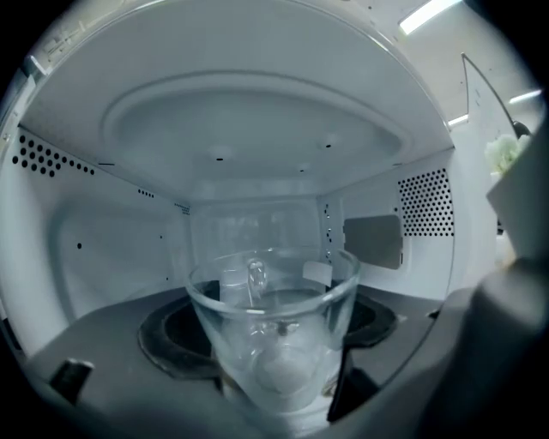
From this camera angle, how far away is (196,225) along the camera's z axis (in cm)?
23.2

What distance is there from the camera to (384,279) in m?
0.139

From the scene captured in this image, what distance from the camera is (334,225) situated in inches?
9.86

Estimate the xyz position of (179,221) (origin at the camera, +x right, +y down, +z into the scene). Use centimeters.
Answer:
(-16.8, 0.4, 20.3)

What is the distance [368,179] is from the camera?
6.24 inches

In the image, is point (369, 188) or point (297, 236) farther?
point (297, 236)

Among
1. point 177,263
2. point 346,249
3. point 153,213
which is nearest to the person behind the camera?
point 153,213

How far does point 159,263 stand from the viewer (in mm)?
142

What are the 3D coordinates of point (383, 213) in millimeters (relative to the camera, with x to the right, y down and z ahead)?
(146, -8, 143)

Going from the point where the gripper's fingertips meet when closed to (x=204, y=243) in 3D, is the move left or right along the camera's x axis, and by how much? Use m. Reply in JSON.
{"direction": "left", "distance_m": 0.144}

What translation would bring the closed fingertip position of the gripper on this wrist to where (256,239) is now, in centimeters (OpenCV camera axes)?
(-4.2, -1.3, 14.9)

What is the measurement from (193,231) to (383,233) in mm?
317

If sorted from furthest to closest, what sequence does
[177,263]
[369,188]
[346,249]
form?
[346,249]
[177,263]
[369,188]

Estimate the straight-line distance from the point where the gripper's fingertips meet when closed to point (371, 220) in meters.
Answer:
0.153

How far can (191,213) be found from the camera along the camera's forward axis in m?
0.229

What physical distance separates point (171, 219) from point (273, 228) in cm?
18.8

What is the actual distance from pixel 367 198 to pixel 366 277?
12.4 centimetres

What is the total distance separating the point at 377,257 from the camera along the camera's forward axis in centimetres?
15.4

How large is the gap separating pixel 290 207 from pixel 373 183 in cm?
16.1

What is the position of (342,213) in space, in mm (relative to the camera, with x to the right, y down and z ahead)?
(128, -12, 223)

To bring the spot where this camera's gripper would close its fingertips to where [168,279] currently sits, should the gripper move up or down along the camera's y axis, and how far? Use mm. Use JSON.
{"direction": "down", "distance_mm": 36}

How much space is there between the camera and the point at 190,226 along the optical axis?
22.9 centimetres

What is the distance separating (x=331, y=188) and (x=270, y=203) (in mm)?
121

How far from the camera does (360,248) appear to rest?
18.5 centimetres

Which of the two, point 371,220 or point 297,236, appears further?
point 297,236

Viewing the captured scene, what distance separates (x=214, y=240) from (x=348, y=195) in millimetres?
262

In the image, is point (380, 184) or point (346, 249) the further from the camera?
point (346, 249)
